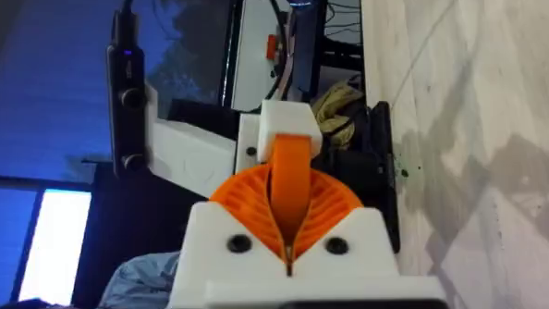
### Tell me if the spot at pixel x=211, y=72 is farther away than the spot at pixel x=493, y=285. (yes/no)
yes

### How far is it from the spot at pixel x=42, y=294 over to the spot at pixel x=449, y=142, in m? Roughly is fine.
Close to 2.3 meters.

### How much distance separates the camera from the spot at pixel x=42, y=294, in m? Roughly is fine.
I'd estimate 1.9 meters.

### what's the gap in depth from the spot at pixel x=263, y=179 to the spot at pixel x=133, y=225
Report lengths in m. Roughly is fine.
1.6 meters, approximately.

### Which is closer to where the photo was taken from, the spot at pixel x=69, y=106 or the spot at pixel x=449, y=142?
Going with the spot at pixel x=449, y=142.

